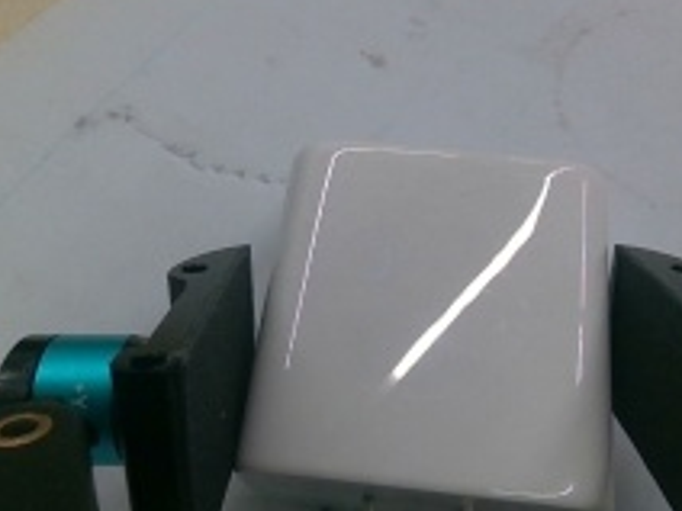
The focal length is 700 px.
Depth to the glossy white charger plug at x=429, y=342, please.
Answer:
83mm
What's the depth of pixel x=252, y=117 in this frame?
Answer:
139mm
Range to pixel x=127, y=17?
Answer:
153mm
Distance, pixel x=419, y=1 to the glossy white charger plug at x=429, y=342?
Answer:
94mm
What's the straight distance from pixel x=127, y=17 over to pixel x=143, y=27?
Answer:
5mm
